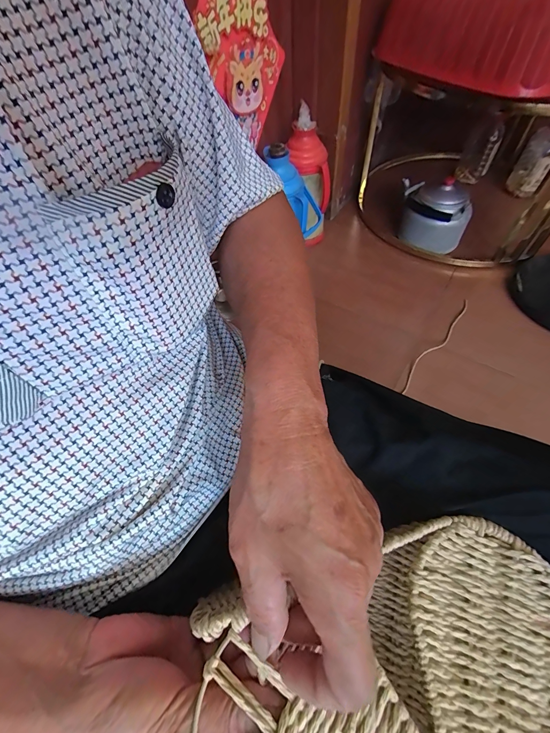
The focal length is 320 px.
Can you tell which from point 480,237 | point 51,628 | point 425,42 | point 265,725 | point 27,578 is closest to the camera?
point 265,725

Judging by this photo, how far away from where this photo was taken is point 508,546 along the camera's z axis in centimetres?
24.1

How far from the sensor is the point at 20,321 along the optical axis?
0.157m

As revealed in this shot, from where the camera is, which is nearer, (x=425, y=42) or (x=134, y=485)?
(x=134, y=485)

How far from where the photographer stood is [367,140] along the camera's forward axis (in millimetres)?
1158

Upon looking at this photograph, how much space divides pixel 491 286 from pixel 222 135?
3.653ft

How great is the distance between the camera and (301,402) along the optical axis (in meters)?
0.191

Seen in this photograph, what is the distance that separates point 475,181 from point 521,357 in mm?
805

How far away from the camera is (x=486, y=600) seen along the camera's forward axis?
22.3 centimetres

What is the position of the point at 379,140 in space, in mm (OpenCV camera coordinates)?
(416, -903, 1263)

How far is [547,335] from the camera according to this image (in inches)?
36.99

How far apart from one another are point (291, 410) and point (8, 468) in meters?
0.185

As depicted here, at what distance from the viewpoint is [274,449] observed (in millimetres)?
176

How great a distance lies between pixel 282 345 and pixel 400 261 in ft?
3.479

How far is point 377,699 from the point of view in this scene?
0.621ft

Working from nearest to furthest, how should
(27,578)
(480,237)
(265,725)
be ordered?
(265,725), (27,578), (480,237)

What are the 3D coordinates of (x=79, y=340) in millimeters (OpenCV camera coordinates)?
(-109, -15, 177)

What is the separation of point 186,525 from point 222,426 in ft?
0.282

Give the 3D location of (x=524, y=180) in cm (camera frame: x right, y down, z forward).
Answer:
(98.7, -73.7, 125.3)

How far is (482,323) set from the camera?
1.037 m

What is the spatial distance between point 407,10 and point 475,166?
75.4 cm

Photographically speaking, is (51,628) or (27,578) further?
(27,578)
